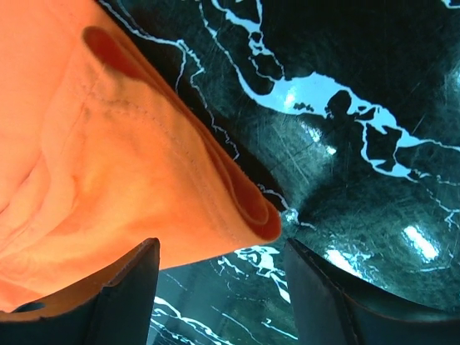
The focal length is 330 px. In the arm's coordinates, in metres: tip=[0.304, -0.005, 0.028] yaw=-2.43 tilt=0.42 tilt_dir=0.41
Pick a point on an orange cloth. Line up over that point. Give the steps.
Orange cloth: pixel (83, 160)
Going straight down, the gripper lands at: (222, 243)
Offset right in the picture ≈ -0.069 m
Offset up in the picture ≈ 0.029 m
Picture right, in the arm's axes = (cos(yaw), sin(yaw)) = (cos(-2.43), sin(-2.43)) = (-0.757, -0.653)
Picture up, in the arm's axes = (-sin(yaw), cos(yaw)) = (0.653, -0.757)
Move = offset right × picture right + offset up × picture up = -0.069 × (-0.757, -0.653) + 0.029 × (0.653, -0.757) = (0.071, 0.023) m
Target = tip + move = (0.304, -0.005) + (0.071, 0.023) = (0.375, 0.018) m
Length of the move = √(0.071² + 0.023²) = 0.075 m
Lined up already (within 0.02 m)? 0.075 ≥ 0.02, so no
